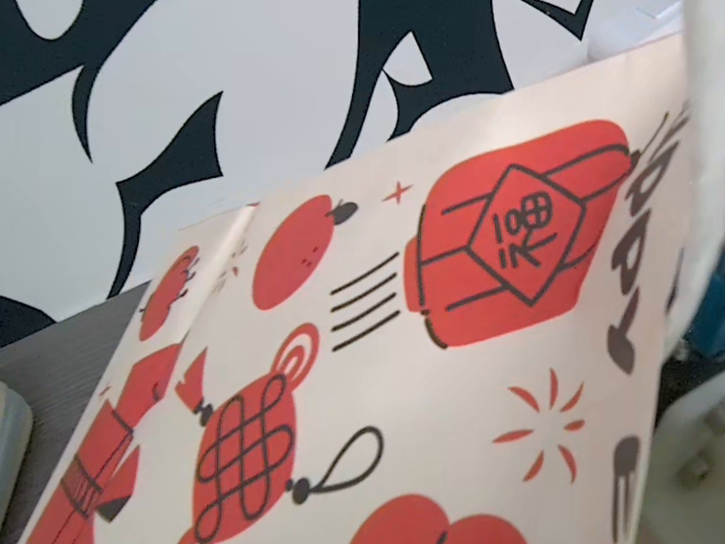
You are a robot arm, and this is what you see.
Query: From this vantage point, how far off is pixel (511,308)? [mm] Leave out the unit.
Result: 141
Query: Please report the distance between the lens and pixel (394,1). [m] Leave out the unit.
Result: 0.470
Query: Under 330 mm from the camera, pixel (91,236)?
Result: no
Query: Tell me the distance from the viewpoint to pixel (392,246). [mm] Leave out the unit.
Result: 197
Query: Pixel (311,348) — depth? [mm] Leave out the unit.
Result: 200
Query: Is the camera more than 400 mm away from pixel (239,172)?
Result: yes
